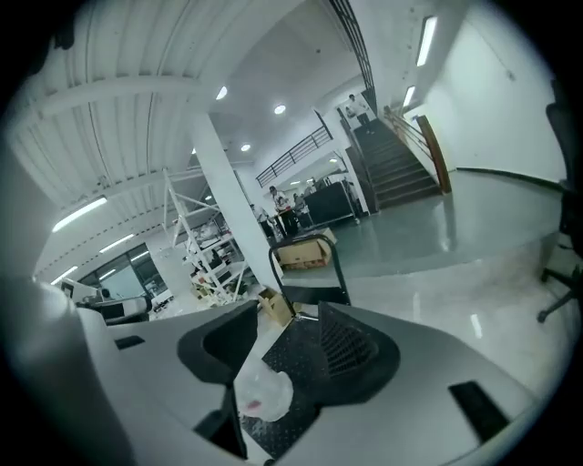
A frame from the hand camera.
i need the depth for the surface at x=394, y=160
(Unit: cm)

Its depth is about 254.2 cm.

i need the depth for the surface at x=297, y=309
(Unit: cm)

Its depth is about 136.8 cm.

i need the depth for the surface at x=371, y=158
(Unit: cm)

Its depth is about 317.6 cm.

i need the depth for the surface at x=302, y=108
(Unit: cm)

Its depth is about 521.7 cm.

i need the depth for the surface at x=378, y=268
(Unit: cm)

Its depth is about 100.3 cm.

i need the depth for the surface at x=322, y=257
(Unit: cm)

Its depth is about 142.7 cm.

